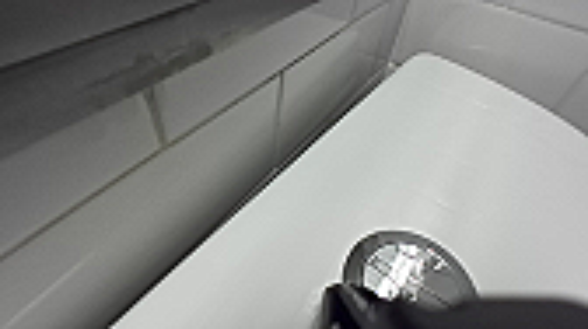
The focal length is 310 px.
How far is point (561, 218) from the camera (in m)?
0.183
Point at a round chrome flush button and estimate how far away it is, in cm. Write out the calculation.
Location: (400, 264)
Opposite edges: (354, 251), (473, 290)
Size in the image = √((473 − 354)² + (290 − 251)²) = 125 px
True size ≈ 5.8 cm
Depth = focal length × true size ÷ size in the image = 310 × 5.8 ÷ 125 = 14.4 cm
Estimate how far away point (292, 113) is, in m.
0.215
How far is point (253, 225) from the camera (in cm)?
16.9
